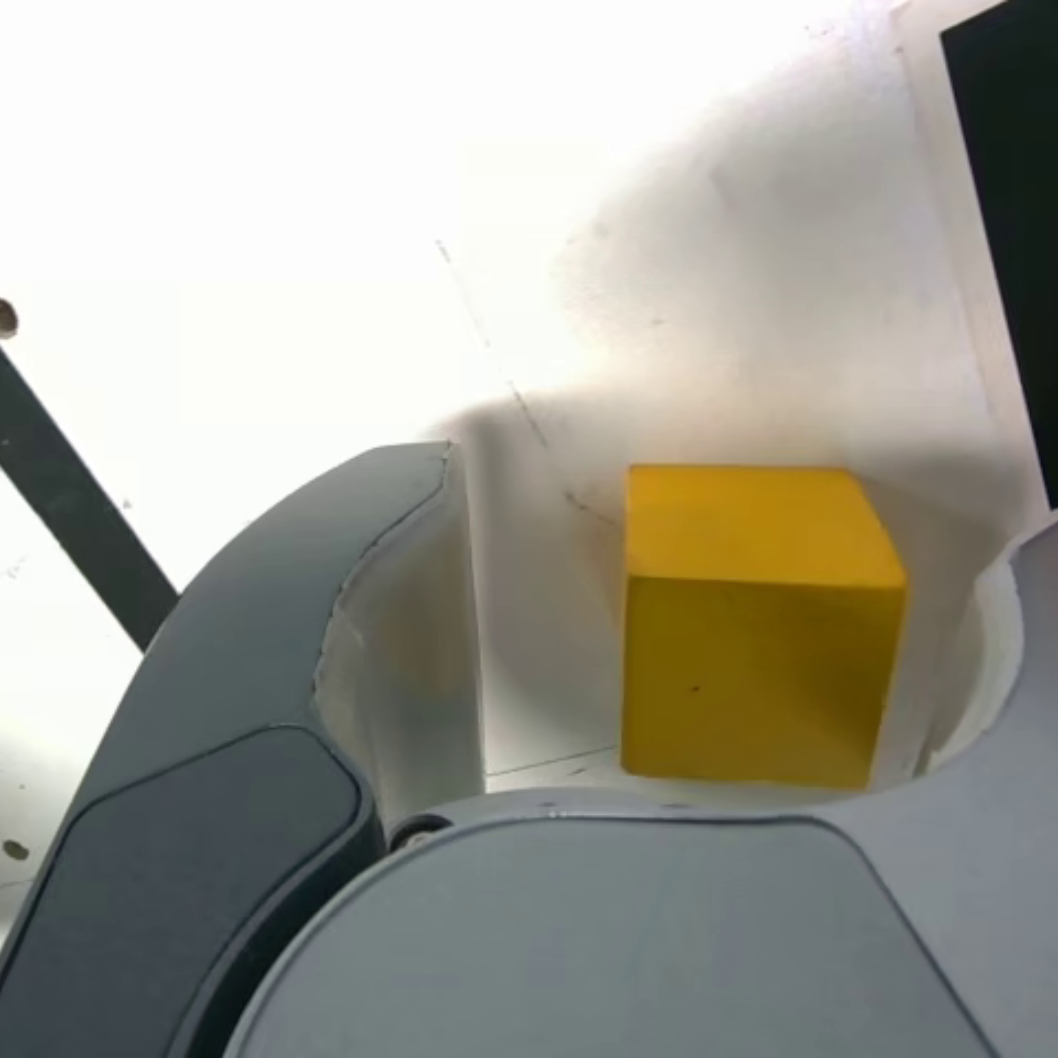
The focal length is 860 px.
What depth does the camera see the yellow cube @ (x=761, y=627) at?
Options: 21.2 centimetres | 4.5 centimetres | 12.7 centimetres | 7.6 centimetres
12.7 centimetres
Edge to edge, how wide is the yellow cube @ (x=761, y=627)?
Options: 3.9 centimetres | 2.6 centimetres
3.9 centimetres
